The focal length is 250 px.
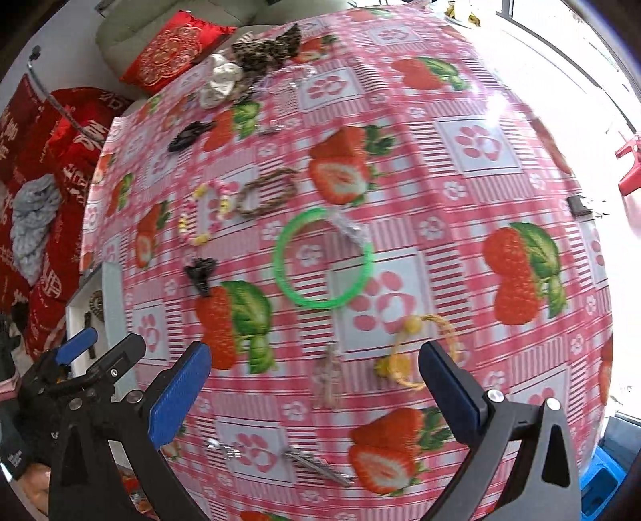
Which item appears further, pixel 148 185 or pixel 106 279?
pixel 148 185

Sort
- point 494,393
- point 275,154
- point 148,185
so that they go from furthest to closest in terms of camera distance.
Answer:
point 148,185 → point 275,154 → point 494,393

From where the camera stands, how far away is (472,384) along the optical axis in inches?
2.73

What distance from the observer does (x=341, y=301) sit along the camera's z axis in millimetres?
172

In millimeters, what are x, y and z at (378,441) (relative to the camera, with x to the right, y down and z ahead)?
(49, 128, 151)

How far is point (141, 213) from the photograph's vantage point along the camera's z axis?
0.925 feet

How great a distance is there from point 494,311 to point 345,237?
0.426 feet

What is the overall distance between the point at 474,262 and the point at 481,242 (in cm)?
1.8

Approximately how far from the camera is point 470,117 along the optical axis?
173 millimetres

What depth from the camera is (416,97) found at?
19.3 centimetres

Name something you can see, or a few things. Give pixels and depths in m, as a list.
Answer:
- metal clip [329, 377]: 0.173 m

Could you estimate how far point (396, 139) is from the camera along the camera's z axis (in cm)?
19.0

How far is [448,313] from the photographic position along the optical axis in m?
0.156

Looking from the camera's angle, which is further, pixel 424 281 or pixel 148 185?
pixel 148 185

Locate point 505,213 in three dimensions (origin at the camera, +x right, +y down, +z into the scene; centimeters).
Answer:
(15.7, -4.9, 15.2)

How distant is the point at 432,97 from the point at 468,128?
0.054 m

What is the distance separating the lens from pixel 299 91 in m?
0.238

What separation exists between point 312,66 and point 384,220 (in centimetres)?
25.0
